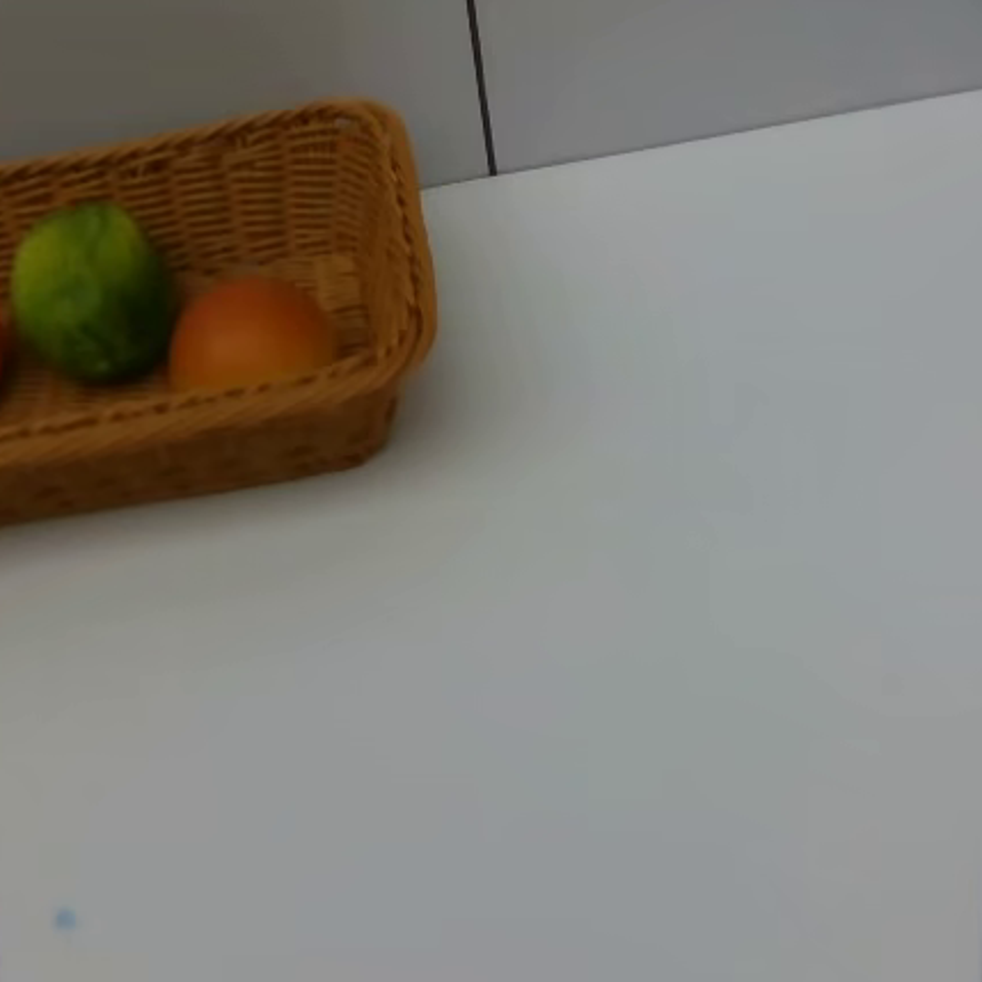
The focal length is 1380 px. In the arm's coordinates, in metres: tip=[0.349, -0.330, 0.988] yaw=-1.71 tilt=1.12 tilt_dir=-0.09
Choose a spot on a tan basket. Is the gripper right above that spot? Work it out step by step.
Tan basket: at (56, 474)
Spot straight below the gripper: below the picture
Gap right in the picture ≈ -0.176 m
Gap up in the picture ≈ 0.303 m
Picture right, in the arm's axes = (cos(yaw), sin(yaw)) = (cos(-1.71), sin(-1.71)) = (-0.139, -0.990)
Picture up, in the arm's axes = (-sin(yaw), cos(yaw)) = (0.990, -0.139)
Move = gap right × picture right + gap up × picture up = -0.176 × (-0.139, -0.990) + 0.303 × (0.990, -0.139) = (0.324, 0.132) m
New position = tip + move = (0.349, -0.330) + (0.324, 0.132) = (0.673, -0.198) m
Length of the move = √(0.324² + 0.132²) = 0.350 m
Lined up (within 0.02 m)? 0.350 ≥ 0.02, so no
